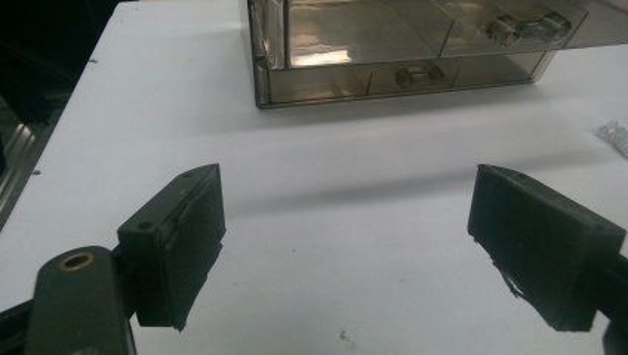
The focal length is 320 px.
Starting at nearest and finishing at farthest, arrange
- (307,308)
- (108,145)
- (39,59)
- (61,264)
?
(61,264), (307,308), (108,145), (39,59)

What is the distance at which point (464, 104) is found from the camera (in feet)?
0.836

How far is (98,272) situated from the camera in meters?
0.058

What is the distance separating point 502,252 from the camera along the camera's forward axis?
0.088 m

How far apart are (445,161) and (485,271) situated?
0.253 feet

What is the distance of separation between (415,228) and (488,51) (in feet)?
0.311

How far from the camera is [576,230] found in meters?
0.066

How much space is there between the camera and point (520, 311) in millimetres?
143

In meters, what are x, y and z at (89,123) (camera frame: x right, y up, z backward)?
(-0.152, 0.037, -0.217)

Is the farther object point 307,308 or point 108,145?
point 108,145

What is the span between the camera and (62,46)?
44.19 inches

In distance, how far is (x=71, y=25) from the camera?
107.7 centimetres

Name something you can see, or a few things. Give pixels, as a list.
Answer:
- clear compartment box (400, 45)

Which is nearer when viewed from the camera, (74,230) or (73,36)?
(74,230)

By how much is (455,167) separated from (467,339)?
10.6 centimetres

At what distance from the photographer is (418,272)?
153 mm

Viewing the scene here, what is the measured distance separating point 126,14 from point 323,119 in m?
0.261

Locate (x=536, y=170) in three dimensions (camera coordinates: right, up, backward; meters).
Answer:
(0.145, 0.005, -0.208)
